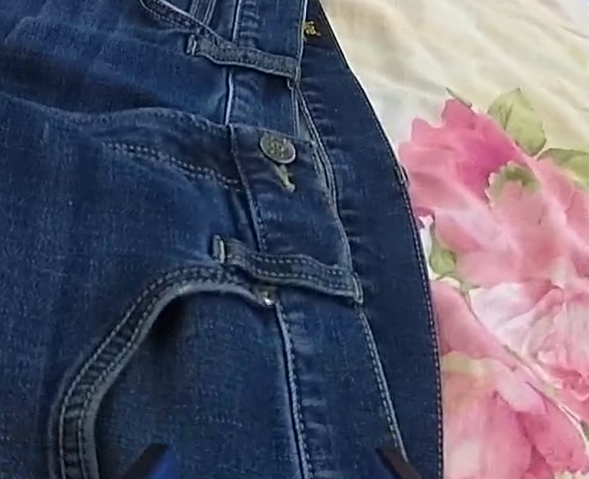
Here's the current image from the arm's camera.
* **the surface at x=154, y=283 depth (from camera):** 217 mm.
* **the surface at x=236, y=234 depth (from camera):** 249 mm.
* **the surface at x=158, y=358 depth (from camera):** 204 mm.
* **the surface at x=291, y=71 depth (from camera):** 353 mm.
